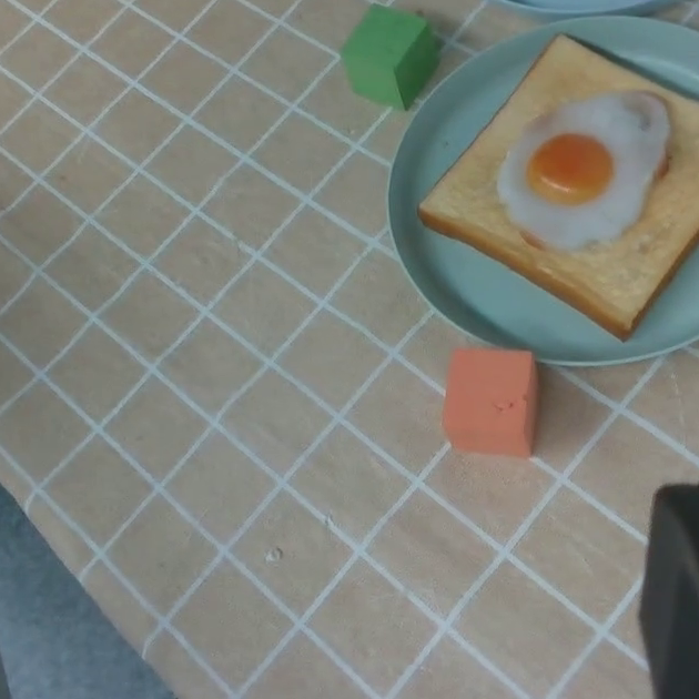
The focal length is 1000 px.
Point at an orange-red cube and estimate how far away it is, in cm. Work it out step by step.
Location: (492, 384)
Opposite edges: (485, 453), (495, 350)
Size in the image = sqrt((495 - 485)^2 + (453 - 350)^2) = 103 px
Actual size: about 4.4 cm
Distance = focal length * actual size / size in the image = 1000 * 4.4 / 103 = 42.7 cm
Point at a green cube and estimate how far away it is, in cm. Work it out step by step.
Location: (393, 48)
Opposite edges: (363, 96), (417, 15)
Size in the image = sqrt((417 - 363)^2 + (96 - 15)^2) = 97 px
Actual size: about 4.9 cm
Distance = focal length * actual size / size in the image = 1000 * 4.9 / 97 = 50.5 cm
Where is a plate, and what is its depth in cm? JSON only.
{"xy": [492, 303], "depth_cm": 47.1}
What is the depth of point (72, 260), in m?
0.55
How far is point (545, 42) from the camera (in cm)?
51.2
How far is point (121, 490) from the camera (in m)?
0.48
